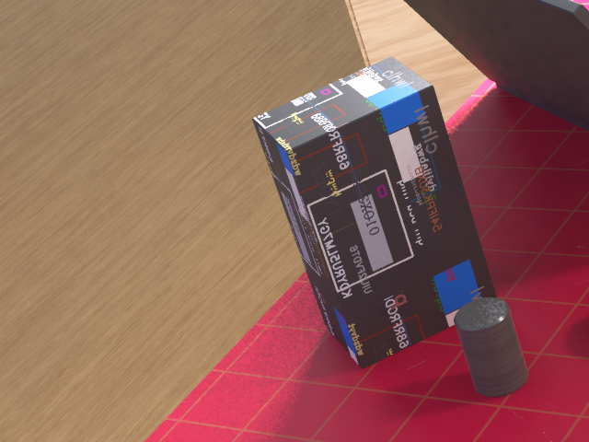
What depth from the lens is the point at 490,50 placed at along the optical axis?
4.385ft

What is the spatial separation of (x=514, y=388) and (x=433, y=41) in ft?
4.83

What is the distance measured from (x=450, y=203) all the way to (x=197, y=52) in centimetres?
299.8

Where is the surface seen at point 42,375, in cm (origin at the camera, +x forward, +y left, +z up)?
(302.5, 42.7, -26.1)

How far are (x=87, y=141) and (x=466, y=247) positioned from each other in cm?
275.3

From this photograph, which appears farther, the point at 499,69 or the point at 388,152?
the point at 499,69

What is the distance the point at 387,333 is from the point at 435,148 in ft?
0.42

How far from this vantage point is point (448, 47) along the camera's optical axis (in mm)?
2515

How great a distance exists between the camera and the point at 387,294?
45.04 inches

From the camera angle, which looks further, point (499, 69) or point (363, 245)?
point (499, 69)

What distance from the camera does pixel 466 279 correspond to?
3.807ft

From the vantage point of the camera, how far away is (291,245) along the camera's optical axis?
315.4cm

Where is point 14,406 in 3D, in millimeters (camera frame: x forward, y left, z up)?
(2963, 466, -308)

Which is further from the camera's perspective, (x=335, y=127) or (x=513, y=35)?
(x=513, y=35)

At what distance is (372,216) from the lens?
112.0 centimetres

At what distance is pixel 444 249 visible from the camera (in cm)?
114.6

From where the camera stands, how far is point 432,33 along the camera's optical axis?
2505 millimetres

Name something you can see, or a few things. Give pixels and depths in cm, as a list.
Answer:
- box (376,208): 111.9 cm
